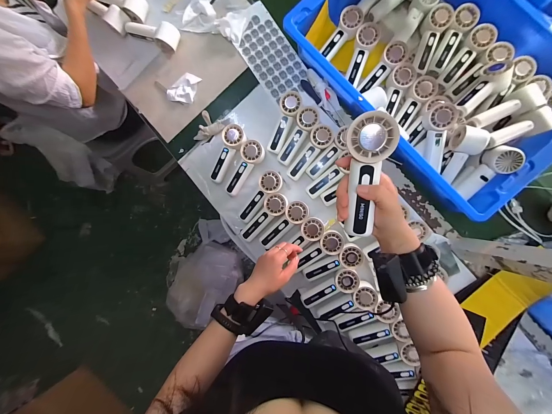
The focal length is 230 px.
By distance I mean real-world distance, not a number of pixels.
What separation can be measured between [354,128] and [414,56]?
0.54 m

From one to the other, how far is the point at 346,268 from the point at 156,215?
1.30m

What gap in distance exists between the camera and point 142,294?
160.4 centimetres

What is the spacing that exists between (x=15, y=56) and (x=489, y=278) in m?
1.27

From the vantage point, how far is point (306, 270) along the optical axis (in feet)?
2.04

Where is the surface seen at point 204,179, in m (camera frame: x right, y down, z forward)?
(-0.207, -0.079, 0.682)

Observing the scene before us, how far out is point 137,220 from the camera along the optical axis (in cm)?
158.1

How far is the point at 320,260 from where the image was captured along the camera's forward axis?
1.999 ft

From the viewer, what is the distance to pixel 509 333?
0.58 meters

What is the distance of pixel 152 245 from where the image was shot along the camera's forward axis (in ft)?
5.04

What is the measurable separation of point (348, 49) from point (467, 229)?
0.58 m

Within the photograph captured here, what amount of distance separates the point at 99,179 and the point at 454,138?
5.942 feet

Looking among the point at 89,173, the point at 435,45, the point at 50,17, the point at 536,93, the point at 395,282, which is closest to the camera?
the point at 395,282

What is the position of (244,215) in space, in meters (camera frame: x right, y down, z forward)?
(-0.085, 0.022, 0.629)

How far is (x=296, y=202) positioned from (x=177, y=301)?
1102 mm

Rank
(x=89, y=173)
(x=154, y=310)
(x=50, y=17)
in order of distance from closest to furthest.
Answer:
(x=50, y=17)
(x=89, y=173)
(x=154, y=310)

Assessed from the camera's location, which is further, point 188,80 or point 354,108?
point 188,80

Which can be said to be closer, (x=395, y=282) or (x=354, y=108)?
(x=395, y=282)

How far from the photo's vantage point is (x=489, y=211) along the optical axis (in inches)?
19.82

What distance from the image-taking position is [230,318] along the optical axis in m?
0.43

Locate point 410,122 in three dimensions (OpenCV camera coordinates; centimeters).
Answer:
(34.7, -21.8, 60.6)

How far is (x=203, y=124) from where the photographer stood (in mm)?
659

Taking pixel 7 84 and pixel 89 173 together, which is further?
pixel 89 173
